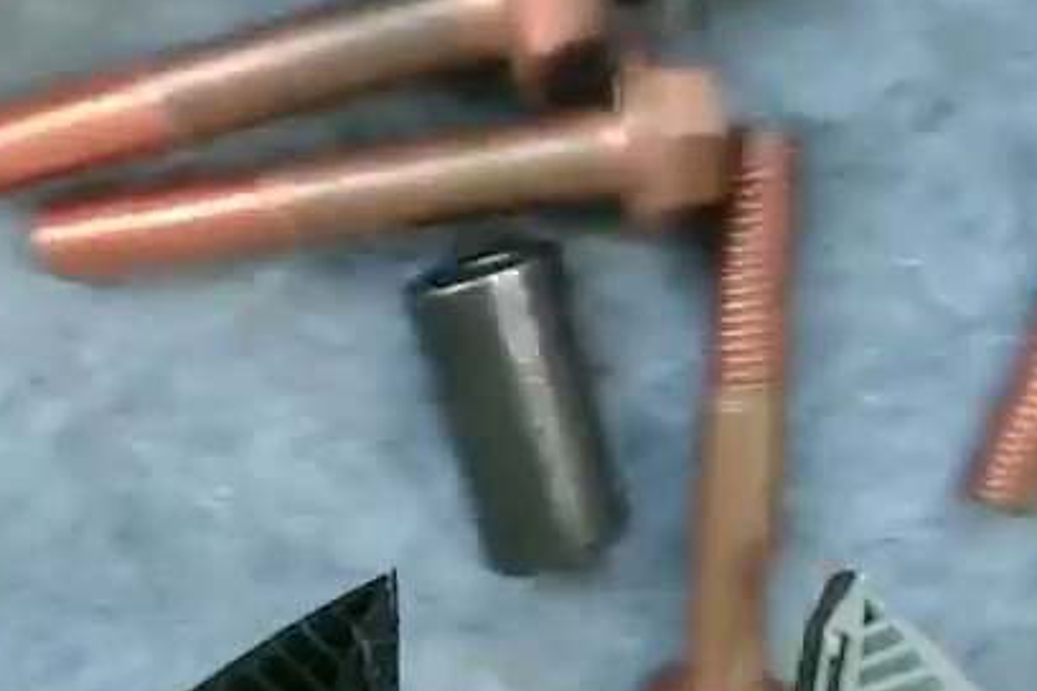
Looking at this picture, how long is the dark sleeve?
36 millimetres.
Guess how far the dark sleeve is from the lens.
118 millimetres.
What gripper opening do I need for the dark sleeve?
16 millimetres.
